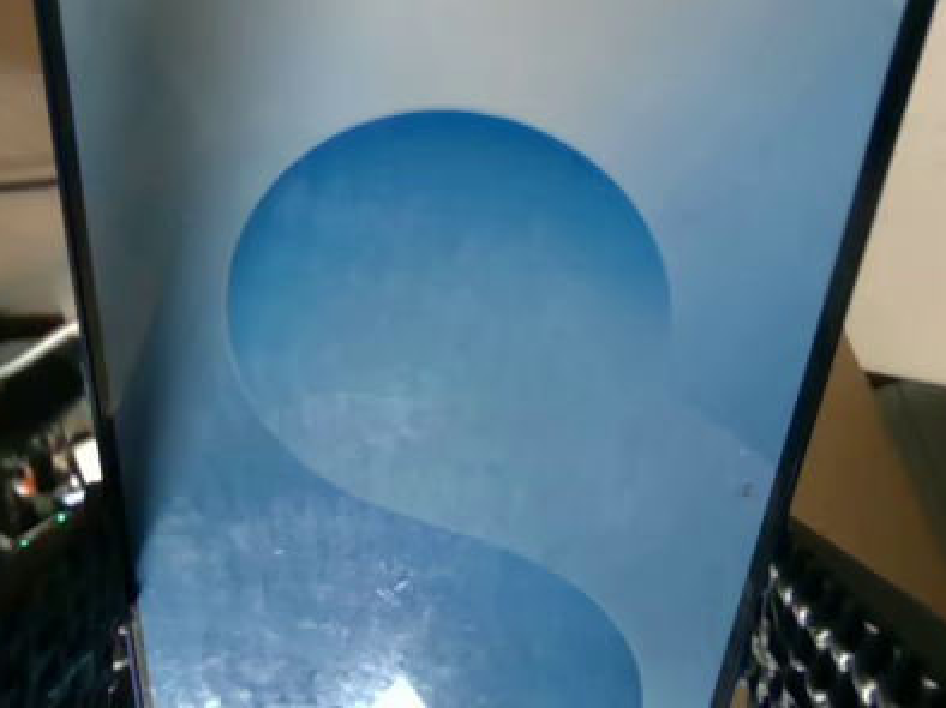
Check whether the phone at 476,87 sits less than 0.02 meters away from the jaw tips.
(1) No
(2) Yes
(1) No
